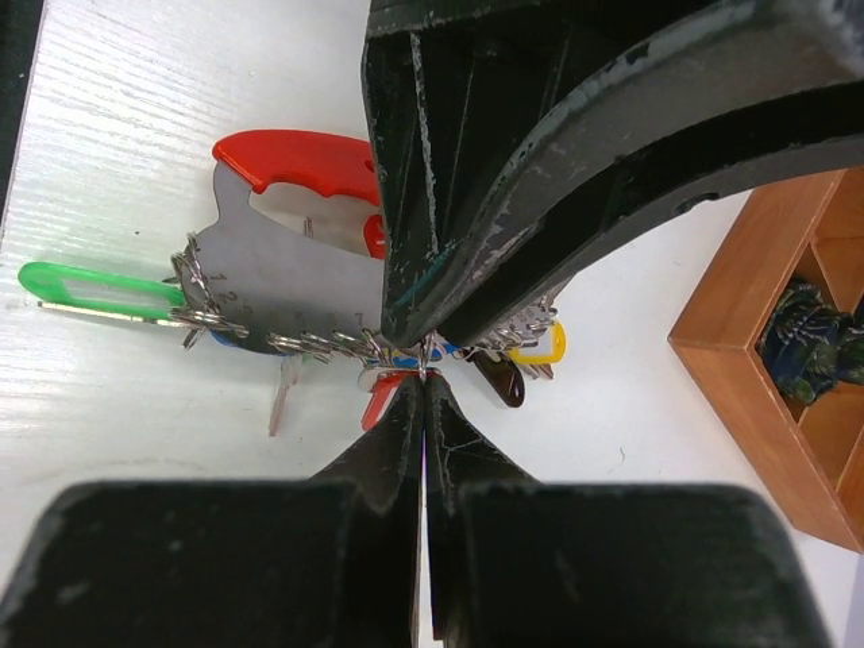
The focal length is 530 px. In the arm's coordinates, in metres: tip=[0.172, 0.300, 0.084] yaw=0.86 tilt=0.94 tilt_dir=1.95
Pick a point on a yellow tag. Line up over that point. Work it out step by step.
Yellow tag: pixel (550, 350)
Spot straight below the gripper: (329, 353)
Error right in the picture ≈ 0.116 m
Error up in the picture ≈ -0.006 m
Picture right, in the arm's axes = (cos(yaw), sin(yaw)) = (cos(0.86), sin(0.86)) = (0.652, 0.758)
Picture up, in the arm's axes = (-sin(yaw), cos(yaw)) = (-0.758, 0.652)
Move = error right × picture right + error up × picture up = 0.116 × (0.652, 0.758) + (-0.006) × (-0.758, 0.652) = (0.080, 0.084) m
Goal = tip + move = (0.172, 0.300) + (0.080, 0.084) = (0.252, 0.384) m
Length of the move = √(0.080² + 0.084²) = 0.116 m
Lined up to begin with (within 0.02 m)? 0.116 ≥ 0.02, so no
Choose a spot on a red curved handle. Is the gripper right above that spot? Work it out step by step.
Red curved handle: pixel (334, 165)
Spot straight below the gripper: (329, 353)
Error right in the picture ≈ -0.008 m
Error up in the picture ≈ 0.068 m
Picture right, in the arm's axes = (cos(yaw), sin(yaw)) = (cos(0.86), sin(0.86)) = (0.652, 0.758)
Picture up, in the arm's axes = (-sin(yaw), cos(yaw)) = (-0.758, 0.652)
Move = error right × picture right + error up × picture up = -0.008 × (0.652, 0.758) + 0.068 × (-0.758, 0.652) = (-0.057, 0.038) m
Goal = tip + move = (0.172, 0.300) + (-0.057, 0.038) = (0.115, 0.338) m
Length of the move = √((-0.057)² + 0.038²) = 0.069 m
Lined up (within 0.02 m)? 0.069 ≥ 0.02, so no
